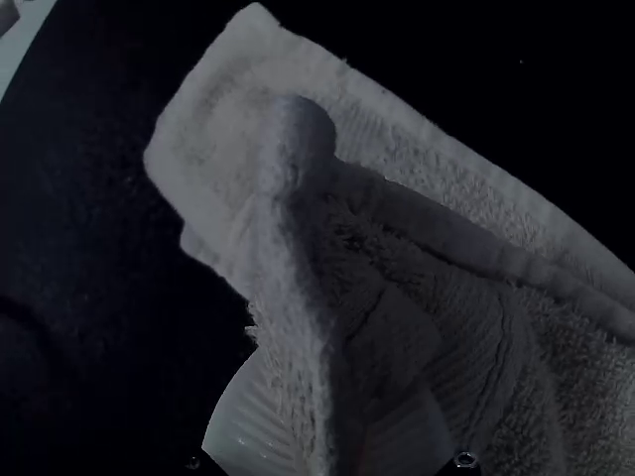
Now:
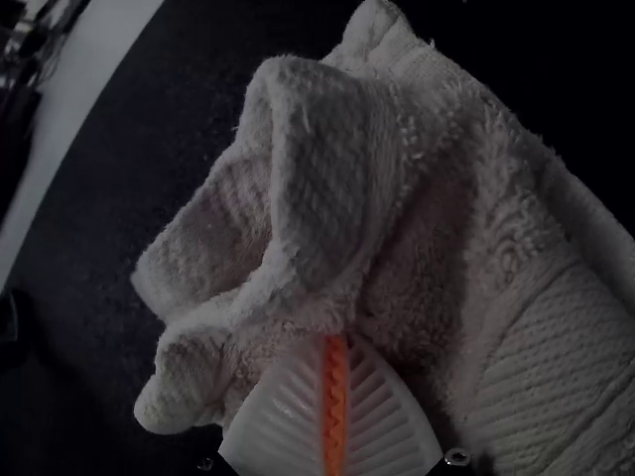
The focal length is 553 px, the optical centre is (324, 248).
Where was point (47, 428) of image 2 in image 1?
[14, 358]
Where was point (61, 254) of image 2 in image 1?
out of view
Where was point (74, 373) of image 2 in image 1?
[35, 297]
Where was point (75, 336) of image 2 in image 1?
[30, 270]
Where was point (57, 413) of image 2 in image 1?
[22, 338]
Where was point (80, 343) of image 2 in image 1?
[36, 272]
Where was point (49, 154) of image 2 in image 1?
out of view
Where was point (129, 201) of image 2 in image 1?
[59, 158]
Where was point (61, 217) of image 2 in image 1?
out of view
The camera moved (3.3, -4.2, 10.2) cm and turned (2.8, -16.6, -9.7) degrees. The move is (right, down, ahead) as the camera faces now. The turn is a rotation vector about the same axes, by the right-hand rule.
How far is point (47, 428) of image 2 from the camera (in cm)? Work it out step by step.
In image 1: (14, 358)
Lens distortion: too large to triangulate
Depth by eye ≈ 26.6 cm
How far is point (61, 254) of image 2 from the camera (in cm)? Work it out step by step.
In image 1: out of view, so can't triangulate
Depth by eye ≈ 33.3 cm
